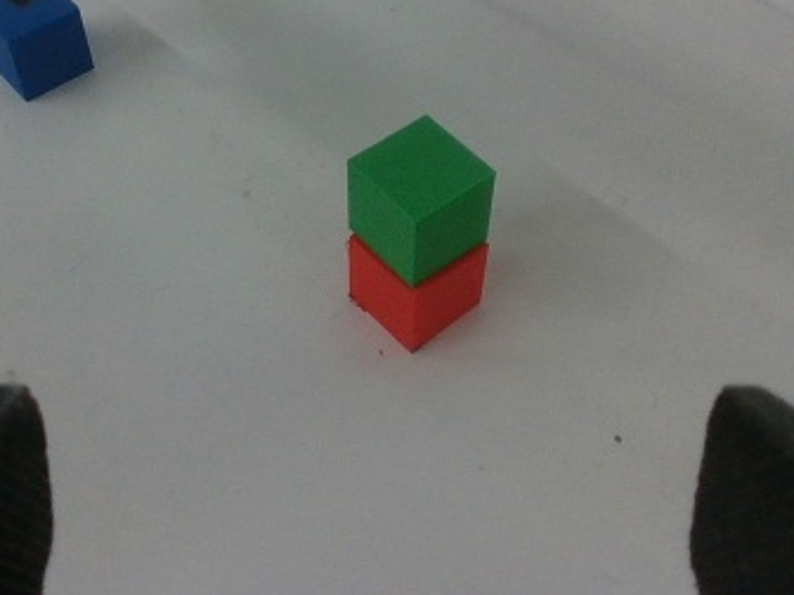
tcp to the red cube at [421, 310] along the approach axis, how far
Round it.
Approx. 15 inches.
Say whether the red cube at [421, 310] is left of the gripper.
no
